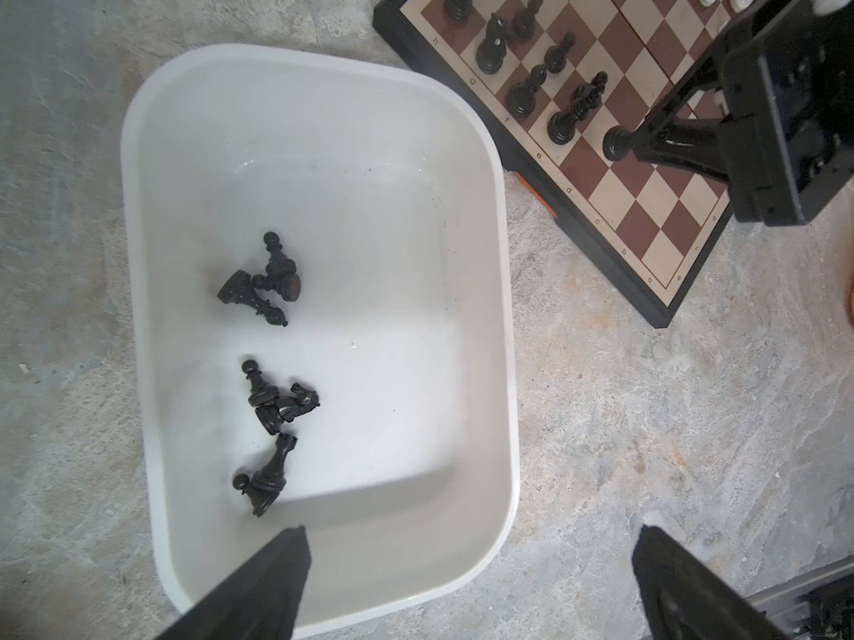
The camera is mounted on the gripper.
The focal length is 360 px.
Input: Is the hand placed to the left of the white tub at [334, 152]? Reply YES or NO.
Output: NO
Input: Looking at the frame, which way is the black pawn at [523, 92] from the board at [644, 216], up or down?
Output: up
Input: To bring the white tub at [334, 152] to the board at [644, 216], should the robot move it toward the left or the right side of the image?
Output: right
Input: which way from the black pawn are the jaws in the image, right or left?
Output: left
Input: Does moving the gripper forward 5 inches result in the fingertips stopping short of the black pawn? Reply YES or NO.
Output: YES
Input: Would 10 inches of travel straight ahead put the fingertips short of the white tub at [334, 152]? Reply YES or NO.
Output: NO
